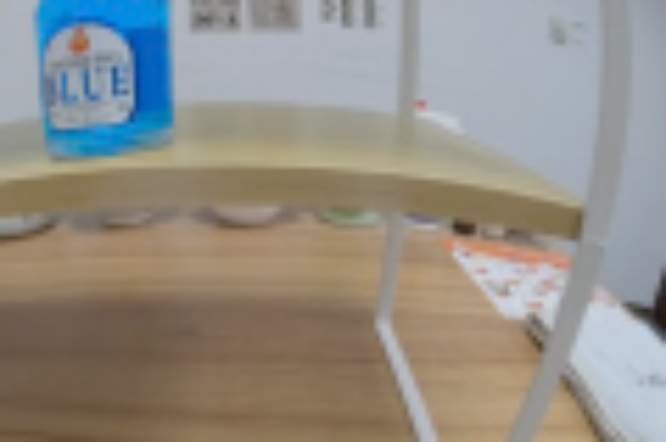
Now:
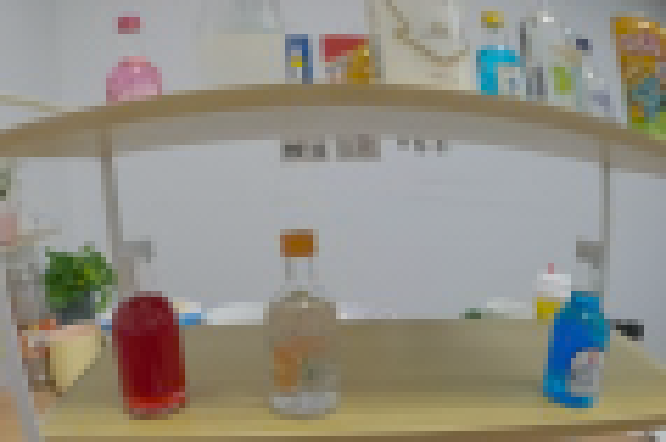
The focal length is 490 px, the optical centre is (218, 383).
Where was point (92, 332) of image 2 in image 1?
out of view
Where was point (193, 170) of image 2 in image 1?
hidden
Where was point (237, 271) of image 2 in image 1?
hidden
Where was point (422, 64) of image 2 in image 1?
out of view
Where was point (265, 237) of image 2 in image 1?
hidden
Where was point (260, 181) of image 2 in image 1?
hidden
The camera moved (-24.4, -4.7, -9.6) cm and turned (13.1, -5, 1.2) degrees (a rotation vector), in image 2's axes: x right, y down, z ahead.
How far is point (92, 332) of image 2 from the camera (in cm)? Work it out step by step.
Match in image 1: out of view, so can't triangulate
Depth ≈ 68.4 cm
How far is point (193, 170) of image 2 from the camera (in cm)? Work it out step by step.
Match in image 1: hidden, so can't triangulate
Depth ≈ 190.4 cm
